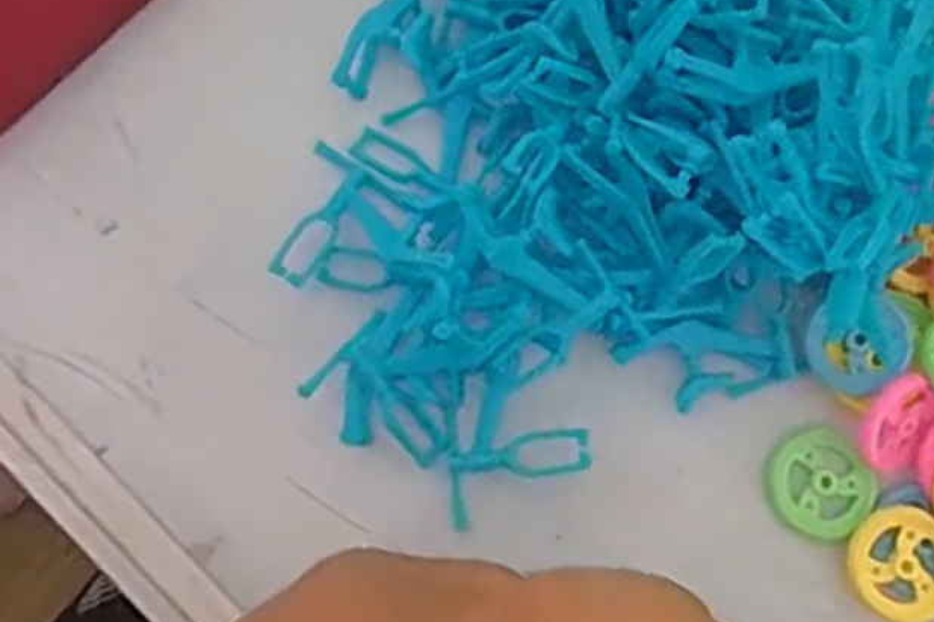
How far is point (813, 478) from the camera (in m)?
0.292
